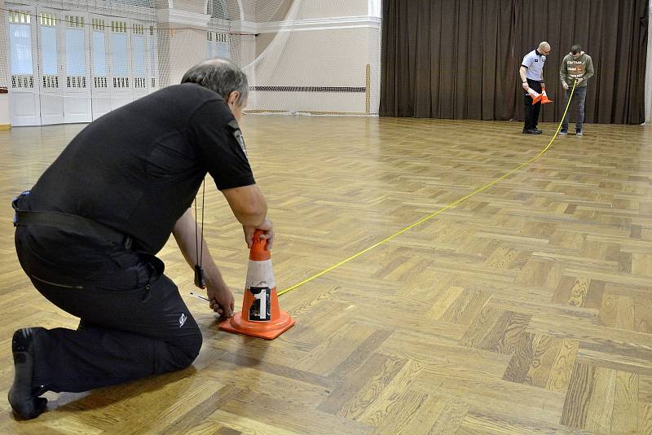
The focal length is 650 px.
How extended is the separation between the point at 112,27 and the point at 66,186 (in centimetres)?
1179

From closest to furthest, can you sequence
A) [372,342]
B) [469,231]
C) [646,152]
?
[372,342], [469,231], [646,152]

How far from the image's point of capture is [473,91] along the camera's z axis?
1504 cm

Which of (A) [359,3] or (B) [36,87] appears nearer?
(B) [36,87]

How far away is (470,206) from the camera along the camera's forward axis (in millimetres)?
4488

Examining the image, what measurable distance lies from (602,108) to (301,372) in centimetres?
1333

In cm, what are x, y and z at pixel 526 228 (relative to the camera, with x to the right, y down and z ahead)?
(118, 7, 383)

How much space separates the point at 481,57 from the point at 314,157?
897 centimetres

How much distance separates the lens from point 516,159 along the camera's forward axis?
7180 mm

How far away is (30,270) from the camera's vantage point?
177 centimetres

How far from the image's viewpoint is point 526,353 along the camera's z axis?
2086mm

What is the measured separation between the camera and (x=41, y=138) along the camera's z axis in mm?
9562

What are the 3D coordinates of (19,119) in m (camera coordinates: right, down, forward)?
(-5.68, -1.82, 11.99)

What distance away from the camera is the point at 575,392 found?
5.97 feet

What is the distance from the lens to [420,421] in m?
1.66

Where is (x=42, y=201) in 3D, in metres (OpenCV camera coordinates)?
(-0.75, -0.04, 1.72)

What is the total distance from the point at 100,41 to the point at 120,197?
11.8m

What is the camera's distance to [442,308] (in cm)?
249

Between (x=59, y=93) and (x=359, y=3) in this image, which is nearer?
(x=59, y=93)

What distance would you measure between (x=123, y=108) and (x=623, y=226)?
312cm

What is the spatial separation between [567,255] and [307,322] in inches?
61.3

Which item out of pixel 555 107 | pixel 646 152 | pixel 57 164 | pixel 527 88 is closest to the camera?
pixel 57 164

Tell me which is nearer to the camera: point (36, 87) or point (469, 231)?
point (469, 231)
